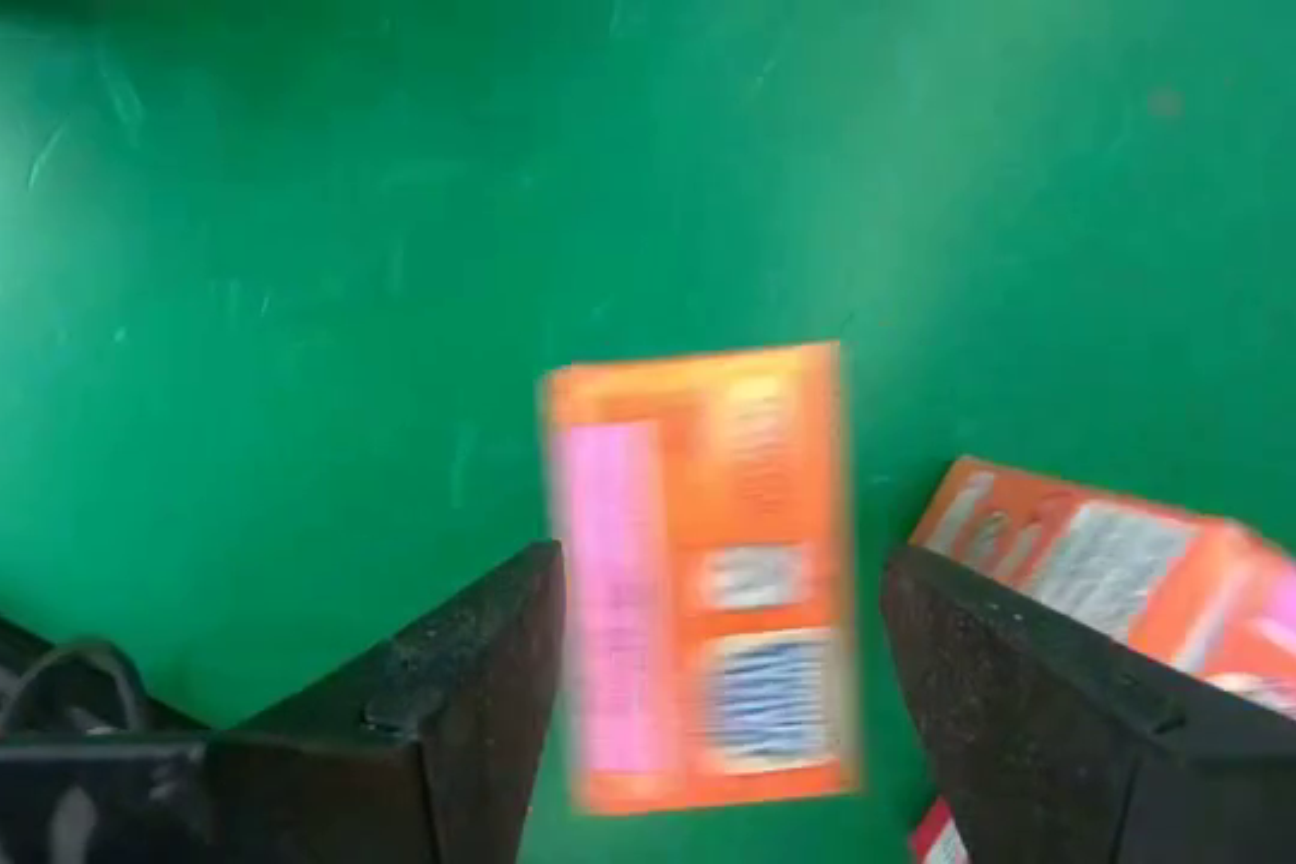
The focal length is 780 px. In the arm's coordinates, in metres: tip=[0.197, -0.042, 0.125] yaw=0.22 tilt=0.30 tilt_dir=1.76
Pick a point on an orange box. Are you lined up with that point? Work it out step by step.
Orange box: at (692, 442)
Going straight down, the gripper lands at: (722, 565)
Gap right in the image ≈ -0.004 m
Gap up in the image ≈ 0.018 m
Image right, in the arm's axes = (cos(yaw), sin(yaw)) = (cos(0.22), sin(0.22)) = (0.976, 0.218)
Image up, in the arm's axes = (-sin(yaw), cos(yaw)) = (-0.218, 0.976)
Move = gap right × image right + gap up × image up = -0.004 × (0.976, 0.218) + 0.018 × (-0.218, 0.976) = (-0.008, 0.017) m
New position = tip + move = (0.197, -0.042) + (-0.008, 0.017) = (0.189, -0.025) m
Length of the move = √((-0.008)² + 0.017²) = 0.019 m
Lined up (within 0.02 m)? 0.019 < 0.02, so yes
